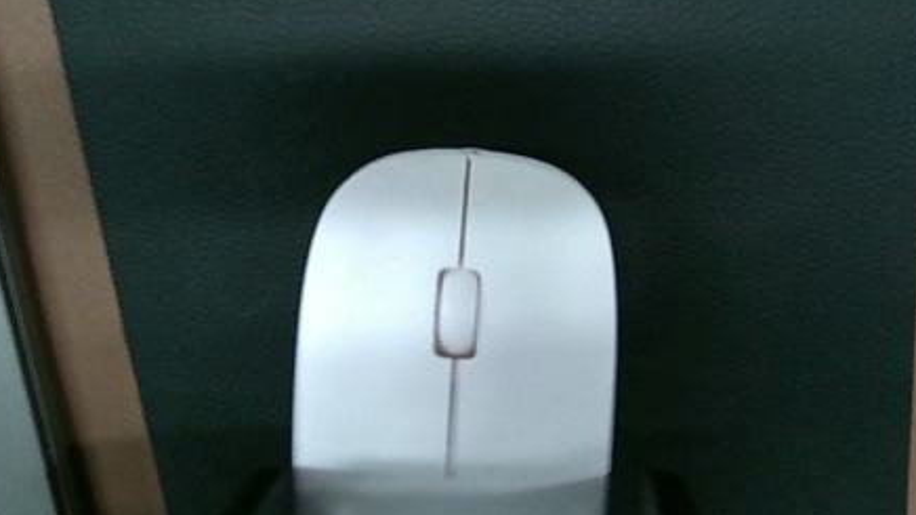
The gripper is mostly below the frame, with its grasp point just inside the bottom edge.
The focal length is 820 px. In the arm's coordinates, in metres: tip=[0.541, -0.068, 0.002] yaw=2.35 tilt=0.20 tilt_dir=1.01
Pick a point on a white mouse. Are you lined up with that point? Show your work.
White mouse: at (456, 379)
Spot straight below the gripper: (465, 506)
Gap right in the picture ≈ 0.000 m
Gap up in the picture ≈ 0.034 m
Picture right, in the arm's axes = (cos(yaw), sin(yaw)) = (cos(2.35), sin(2.35)) = (-0.703, 0.711)
Picture up, in the arm's axes = (-sin(yaw), cos(yaw)) = (-0.711, -0.703)
Move = gap right × picture right + gap up × picture up = 0.000 × (-0.703, 0.711) + 0.034 × (-0.711, -0.703) = (-0.024, -0.024) m
New position = tip + move = (0.541, -0.068) + (-0.024, -0.024) = (0.517, -0.092) m
Distance to move = √((-0.024)² + (-0.024)²) = 0.034 m
Lined up (within 0.02 m)? 0.034 ≥ 0.02, so no
